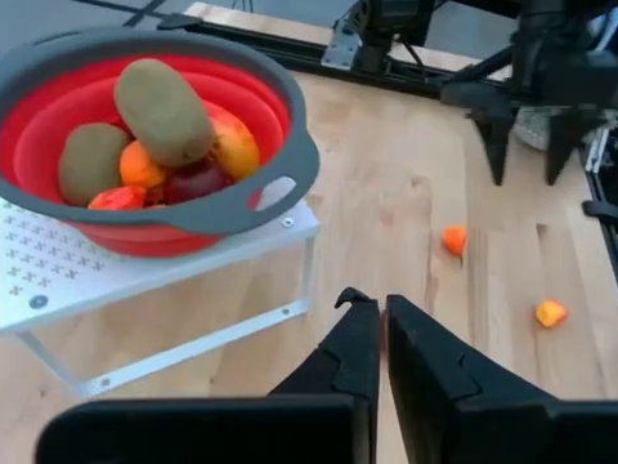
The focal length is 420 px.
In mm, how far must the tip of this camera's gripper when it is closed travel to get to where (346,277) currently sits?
352

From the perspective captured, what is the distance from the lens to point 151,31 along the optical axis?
13.25 inches

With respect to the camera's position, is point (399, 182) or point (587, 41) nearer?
point (587, 41)

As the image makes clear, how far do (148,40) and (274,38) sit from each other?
470mm

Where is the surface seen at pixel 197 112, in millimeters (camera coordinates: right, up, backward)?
(-67, 73, -261)

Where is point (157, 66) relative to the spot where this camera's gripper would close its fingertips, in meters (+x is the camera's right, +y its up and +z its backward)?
(-0.110, 0.121, -0.154)

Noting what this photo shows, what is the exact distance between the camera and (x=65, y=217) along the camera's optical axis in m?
0.21

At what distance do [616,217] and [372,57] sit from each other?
0.44 meters

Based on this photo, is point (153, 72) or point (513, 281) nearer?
point (153, 72)

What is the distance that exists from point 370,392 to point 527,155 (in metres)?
0.66

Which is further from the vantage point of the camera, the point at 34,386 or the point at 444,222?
the point at 444,222

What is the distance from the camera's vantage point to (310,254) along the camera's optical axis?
35.8cm

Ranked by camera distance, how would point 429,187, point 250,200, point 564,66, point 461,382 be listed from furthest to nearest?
point 429,187
point 564,66
point 250,200
point 461,382

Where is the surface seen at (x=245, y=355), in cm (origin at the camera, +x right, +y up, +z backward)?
(-5.9, -11.5, -39.5)

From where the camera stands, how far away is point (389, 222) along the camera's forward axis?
515mm

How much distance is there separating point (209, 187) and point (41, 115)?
0.443ft

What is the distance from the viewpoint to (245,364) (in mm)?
389

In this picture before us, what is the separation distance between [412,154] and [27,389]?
1.701 feet

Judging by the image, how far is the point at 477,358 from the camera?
0.07 m

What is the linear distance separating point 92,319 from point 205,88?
0.24 metres

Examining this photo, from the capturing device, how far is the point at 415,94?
703mm

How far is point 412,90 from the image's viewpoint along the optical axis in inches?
27.52

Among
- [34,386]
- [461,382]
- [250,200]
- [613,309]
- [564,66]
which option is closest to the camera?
[461,382]

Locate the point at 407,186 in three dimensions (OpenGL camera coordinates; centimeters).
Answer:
(13.5, 6.2, -55.8)

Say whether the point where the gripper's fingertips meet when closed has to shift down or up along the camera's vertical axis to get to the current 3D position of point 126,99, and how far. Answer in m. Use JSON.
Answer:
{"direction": "up", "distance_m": 0.099}

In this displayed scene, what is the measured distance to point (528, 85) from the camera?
0.37m

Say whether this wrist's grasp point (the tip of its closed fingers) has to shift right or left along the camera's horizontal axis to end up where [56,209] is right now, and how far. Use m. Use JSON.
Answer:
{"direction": "left", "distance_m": 0.142}
